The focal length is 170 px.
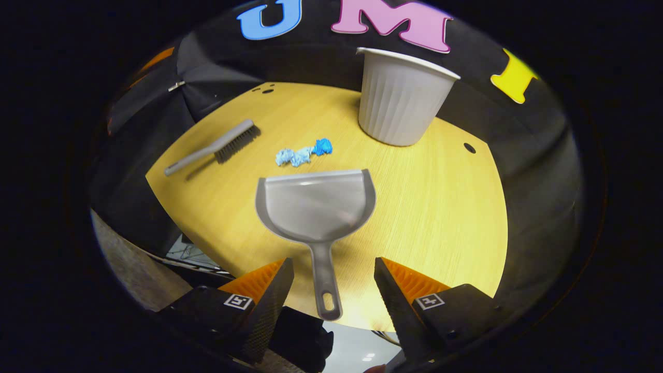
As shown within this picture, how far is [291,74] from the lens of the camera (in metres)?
0.581

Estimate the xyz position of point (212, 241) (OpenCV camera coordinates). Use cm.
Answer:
(-23.6, 11.4, 24.9)

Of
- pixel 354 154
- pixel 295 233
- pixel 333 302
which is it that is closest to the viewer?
pixel 333 302

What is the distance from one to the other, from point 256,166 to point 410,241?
1.217ft

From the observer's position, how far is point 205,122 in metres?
0.480

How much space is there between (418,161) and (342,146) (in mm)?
202

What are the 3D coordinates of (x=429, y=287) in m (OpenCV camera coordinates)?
(0.068, 0.077, 0.083)

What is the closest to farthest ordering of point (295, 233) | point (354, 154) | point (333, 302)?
point (333, 302) < point (295, 233) < point (354, 154)

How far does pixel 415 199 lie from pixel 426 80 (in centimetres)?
27.3

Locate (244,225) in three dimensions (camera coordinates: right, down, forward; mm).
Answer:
(-165, 75, 274)

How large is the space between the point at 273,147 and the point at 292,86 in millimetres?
496

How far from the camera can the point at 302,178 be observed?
31.1 cm

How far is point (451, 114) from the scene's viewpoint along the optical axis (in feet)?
1.489

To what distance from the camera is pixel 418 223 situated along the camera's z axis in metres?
0.289

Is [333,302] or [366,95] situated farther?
[366,95]

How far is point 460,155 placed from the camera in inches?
15.79

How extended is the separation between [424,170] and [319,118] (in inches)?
13.39

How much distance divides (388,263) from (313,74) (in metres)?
0.791

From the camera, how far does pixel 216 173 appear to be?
13.19 inches

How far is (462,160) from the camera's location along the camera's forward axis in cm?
39.1

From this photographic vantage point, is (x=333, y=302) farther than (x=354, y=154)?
No

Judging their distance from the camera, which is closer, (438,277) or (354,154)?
(438,277)

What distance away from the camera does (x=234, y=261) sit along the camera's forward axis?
234 millimetres
